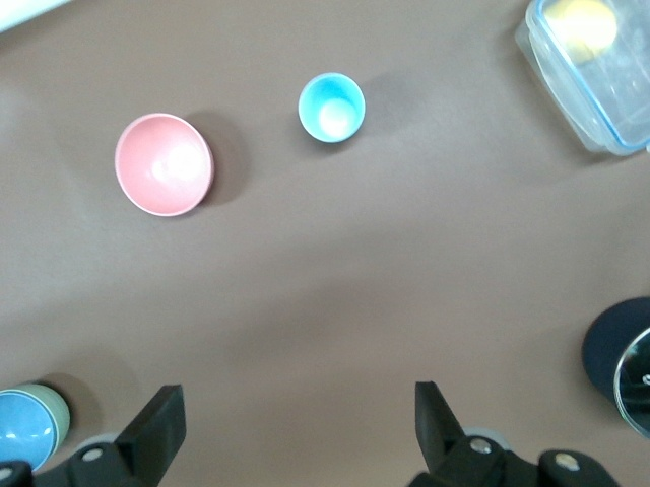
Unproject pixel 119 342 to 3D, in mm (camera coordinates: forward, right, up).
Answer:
(633, -337, -158)

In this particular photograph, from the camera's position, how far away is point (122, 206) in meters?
0.593

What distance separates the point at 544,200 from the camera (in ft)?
1.685

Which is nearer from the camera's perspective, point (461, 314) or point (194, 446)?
point (461, 314)

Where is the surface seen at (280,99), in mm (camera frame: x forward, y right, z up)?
(536, -64, 199)

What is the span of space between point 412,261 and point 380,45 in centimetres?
29.0

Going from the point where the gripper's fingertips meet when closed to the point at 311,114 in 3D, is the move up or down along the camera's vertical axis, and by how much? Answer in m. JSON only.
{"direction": "up", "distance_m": 0.231}

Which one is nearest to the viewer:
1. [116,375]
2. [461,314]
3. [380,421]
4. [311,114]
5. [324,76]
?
[324,76]

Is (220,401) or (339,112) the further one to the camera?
(220,401)

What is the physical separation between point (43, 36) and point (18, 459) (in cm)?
64.5

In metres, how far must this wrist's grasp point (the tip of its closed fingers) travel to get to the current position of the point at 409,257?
0.407

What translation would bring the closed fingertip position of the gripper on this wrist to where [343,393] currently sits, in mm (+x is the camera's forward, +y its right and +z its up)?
(432, 36, -166)

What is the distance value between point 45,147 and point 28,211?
4.19 inches

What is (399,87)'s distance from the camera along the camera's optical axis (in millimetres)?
513

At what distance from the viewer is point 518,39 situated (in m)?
0.483

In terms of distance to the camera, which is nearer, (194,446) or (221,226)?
(221,226)

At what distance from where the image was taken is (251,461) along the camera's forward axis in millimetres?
636

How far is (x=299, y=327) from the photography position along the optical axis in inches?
23.13

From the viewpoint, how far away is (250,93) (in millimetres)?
540

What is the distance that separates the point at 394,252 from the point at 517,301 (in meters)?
0.183

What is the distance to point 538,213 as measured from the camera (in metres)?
0.517

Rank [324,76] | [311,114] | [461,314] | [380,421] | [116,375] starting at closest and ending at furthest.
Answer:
[324,76]
[311,114]
[461,314]
[380,421]
[116,375]

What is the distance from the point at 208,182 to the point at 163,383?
343 millimetres

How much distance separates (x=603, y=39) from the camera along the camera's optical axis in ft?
1.469

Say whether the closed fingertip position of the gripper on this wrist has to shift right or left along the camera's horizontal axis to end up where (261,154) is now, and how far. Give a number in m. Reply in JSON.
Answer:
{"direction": "left", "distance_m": 0.082}

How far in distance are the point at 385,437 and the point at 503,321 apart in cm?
25.2

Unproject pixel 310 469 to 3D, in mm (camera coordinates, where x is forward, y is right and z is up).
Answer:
(625, -27, -359)
